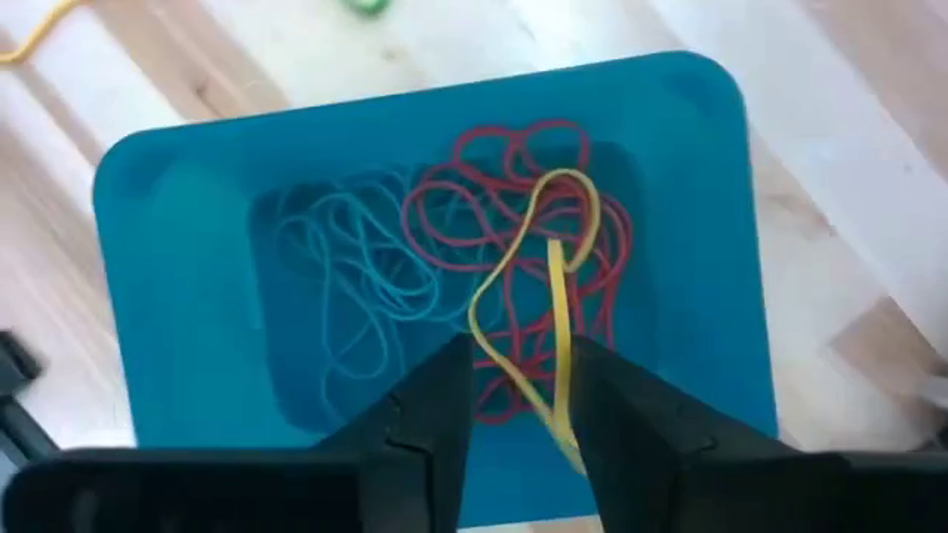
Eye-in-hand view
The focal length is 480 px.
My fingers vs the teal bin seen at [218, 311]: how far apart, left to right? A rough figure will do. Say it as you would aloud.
Left eleven centimetres
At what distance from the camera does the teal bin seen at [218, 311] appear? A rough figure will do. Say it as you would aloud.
Eighteen centimetres
